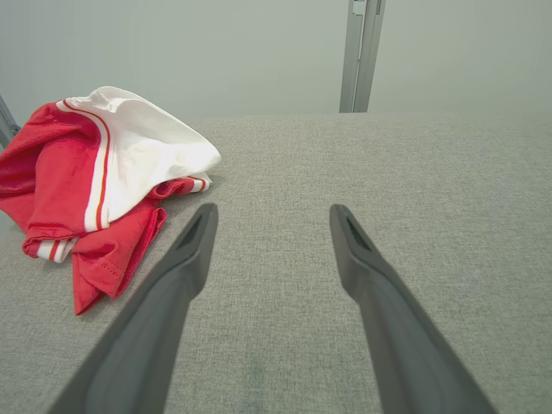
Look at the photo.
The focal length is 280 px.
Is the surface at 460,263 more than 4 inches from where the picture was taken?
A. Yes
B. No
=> A. Yes
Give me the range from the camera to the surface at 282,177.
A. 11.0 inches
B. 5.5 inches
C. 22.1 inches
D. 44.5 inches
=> A. 11.0 inches
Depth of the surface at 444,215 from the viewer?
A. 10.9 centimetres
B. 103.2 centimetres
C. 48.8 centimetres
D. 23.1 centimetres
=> D. 23.1 centimetres
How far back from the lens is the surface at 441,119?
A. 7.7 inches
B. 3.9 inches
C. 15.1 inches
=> C. 15.1 inches
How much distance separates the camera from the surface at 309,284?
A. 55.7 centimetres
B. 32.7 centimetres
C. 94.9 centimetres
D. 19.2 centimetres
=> D. 19.2 centimetres
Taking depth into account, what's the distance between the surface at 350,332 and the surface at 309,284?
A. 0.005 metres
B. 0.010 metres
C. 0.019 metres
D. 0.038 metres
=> D. 0.038 metres
